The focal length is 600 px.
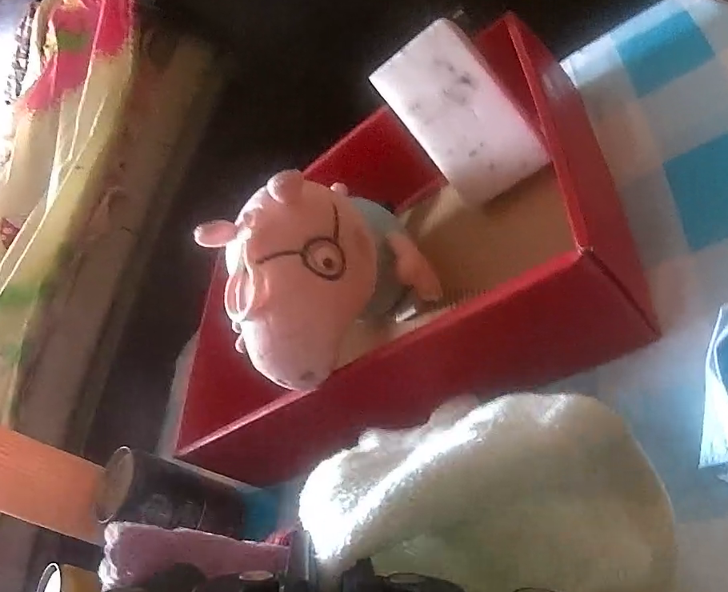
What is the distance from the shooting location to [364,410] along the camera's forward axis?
286 millimetres

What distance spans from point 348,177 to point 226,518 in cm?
24.2

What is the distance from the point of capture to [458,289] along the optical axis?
1.083ft

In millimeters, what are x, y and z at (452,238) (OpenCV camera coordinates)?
(53, -36, 357)

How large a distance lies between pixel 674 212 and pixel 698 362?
0.07 meters

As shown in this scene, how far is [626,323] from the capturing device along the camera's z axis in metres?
0.22

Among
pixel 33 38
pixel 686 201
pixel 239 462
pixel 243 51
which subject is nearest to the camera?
pixel 686 201

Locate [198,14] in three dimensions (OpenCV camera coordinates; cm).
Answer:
(-23.2, -42.8, 79.6)

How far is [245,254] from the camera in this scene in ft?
0.86

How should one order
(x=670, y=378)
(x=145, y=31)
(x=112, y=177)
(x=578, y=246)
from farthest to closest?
1. (x=145, y=31)
2. (x=112, y=177)
3. (x=670, y=378)
4. (x=578, y=246)

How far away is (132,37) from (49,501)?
0.65 meters

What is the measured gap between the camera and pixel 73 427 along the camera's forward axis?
55.6 cm

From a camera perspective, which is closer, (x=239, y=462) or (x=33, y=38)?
(x=239, y=462)

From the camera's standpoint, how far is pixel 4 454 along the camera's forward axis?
333 millimetres

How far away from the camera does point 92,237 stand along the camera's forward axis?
0.62 m

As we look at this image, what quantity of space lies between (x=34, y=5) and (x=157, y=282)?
30.12 inches

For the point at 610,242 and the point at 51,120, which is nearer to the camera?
the point at 610,242

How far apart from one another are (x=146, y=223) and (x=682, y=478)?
2.125ft

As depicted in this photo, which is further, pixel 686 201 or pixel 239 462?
pixel 239 462

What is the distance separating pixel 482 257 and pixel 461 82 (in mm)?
98

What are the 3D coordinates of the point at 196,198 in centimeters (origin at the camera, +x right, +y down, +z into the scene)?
(-21.5, -13.2, 75.4)

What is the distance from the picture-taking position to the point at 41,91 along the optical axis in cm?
84.4

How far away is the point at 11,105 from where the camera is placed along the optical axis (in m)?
1.10
